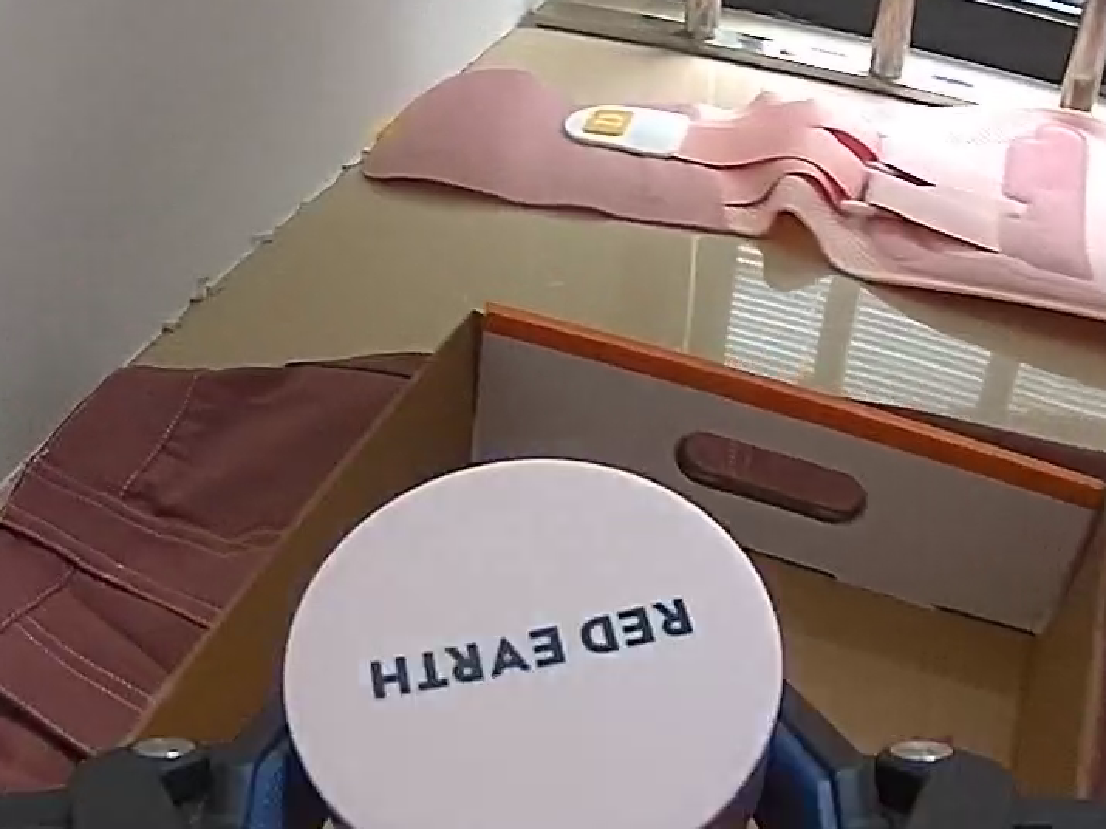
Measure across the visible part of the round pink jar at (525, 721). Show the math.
Physical size ≈ 5.1 cm
Opposite edges: (284, 658), (757, 782)
Size in the image = √((757 - 284)² + (782 - 658)²) = 489 px
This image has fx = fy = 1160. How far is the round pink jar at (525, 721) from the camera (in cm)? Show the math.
Depth = focal length × physical size / size in the image = 1160 × 5.1 / 489 = 12.1 cm
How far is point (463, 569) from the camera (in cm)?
12.6
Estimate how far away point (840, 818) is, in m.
0.101
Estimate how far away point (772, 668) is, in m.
0.116
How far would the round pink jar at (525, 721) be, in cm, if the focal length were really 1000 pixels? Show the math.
Depth = focal length × physical size / size in the image = 1000 × 5.1 / 489 = 10.4 cm
